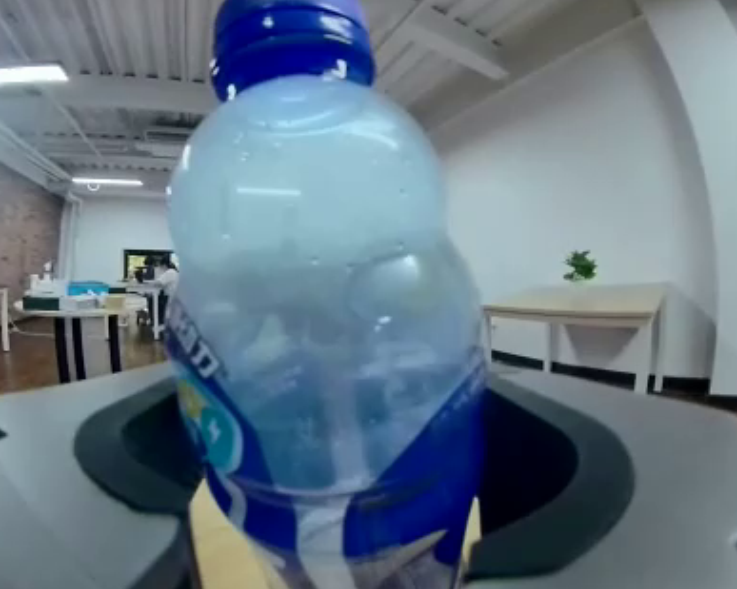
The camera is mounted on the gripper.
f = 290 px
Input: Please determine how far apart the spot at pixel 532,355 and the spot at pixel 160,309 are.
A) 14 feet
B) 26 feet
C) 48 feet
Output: A)
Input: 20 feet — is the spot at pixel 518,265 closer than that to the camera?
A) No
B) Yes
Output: B)
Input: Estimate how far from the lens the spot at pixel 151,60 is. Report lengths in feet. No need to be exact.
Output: 5 feet.
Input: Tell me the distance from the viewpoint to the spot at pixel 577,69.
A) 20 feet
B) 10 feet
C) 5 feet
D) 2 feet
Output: C)
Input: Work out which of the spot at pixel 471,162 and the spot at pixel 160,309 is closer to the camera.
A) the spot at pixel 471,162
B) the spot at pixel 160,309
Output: A)
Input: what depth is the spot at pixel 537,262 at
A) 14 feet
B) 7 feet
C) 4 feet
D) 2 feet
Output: B)
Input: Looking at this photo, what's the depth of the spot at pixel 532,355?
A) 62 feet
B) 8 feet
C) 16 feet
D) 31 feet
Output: B)
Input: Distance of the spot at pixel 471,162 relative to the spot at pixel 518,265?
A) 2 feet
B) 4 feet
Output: B)
